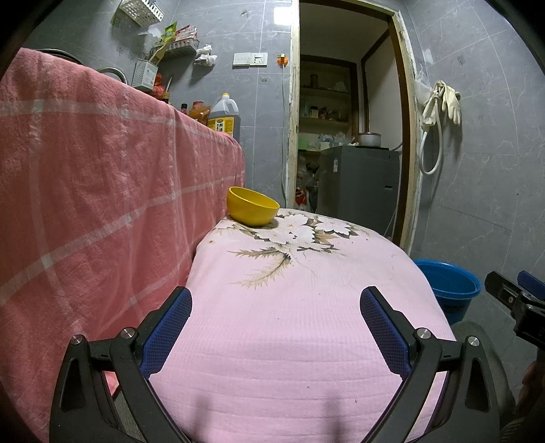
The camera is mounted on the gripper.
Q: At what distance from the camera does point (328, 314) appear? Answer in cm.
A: Depth: 22.1 centimetres.
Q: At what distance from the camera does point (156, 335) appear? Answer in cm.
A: Depth: 6.9 centimetres.
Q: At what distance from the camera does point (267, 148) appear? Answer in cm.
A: Depth: 92.9 centimetres.
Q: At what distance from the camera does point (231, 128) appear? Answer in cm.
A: Depth: 75.6 centimetres.
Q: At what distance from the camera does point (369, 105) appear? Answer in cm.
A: Depth: 172.8 centimetres.
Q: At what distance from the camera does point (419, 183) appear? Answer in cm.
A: Depth: 95.4 centimetres.
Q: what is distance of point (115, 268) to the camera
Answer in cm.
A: 16.1 centimetres, roughly.
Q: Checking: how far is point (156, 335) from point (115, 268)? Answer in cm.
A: 14.1 centimetres or so.
